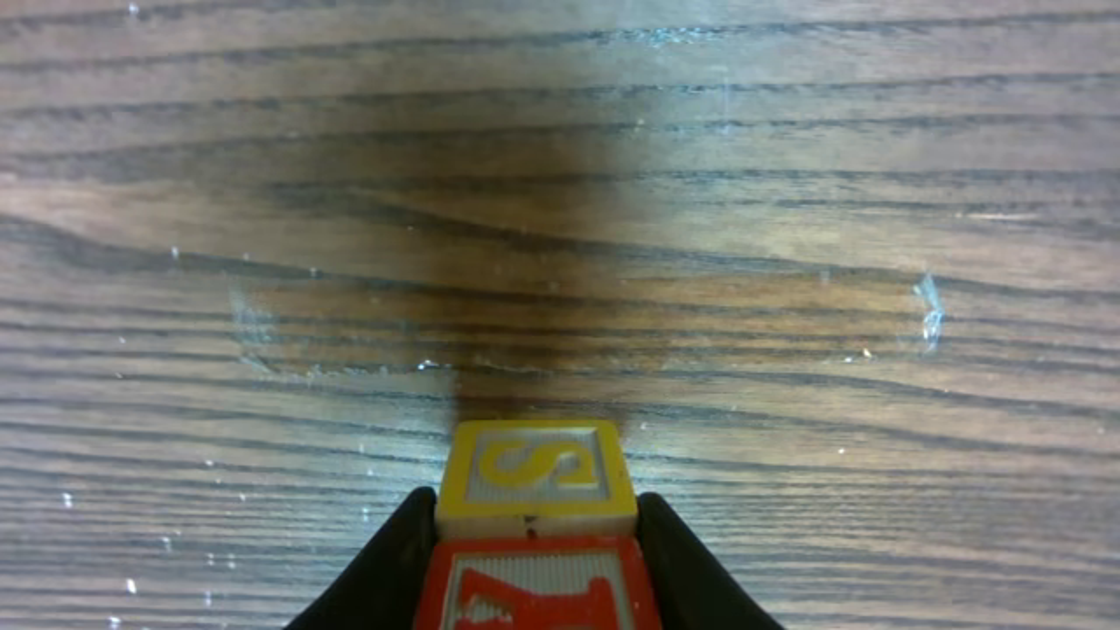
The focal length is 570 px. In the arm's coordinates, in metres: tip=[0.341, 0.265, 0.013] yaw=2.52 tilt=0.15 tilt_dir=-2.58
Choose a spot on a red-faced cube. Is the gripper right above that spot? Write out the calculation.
Red-faced cube: pixel (503, 583)
Going straight down, the gripper lands at: (553, 521)
Offset right in the image ≈ -0.008 m
Offset up in the image ≈ 0.006 m, ignoring height (the point only appears below the landing spot because of the viewpoint)
Image right, in the arm's axes = (cos(yaw), sin(yaw)) = (cos(2.52), sin(2.52)) = (-0.813, 0.582)
Image up, in the arm's axes = (-sin(yaw), cos(yaw)) = (-0.582, -0.813)
Move = offset right * image right + offset up * image up = -0.008 * (-0.813, 0.582) + 0.006 * (-0.582, -0.813) = (0.003, -0.010) m
Goal = tip + move = (0.341, 0.265) + (0.003, -0.010) = (0.344, 0.255) m
Length of the move = sqrt(0.003^2 + (-0.010)^2) = 0.010 m
Lined up (within 0.02 m)? 0.010 < 0.02, so yes
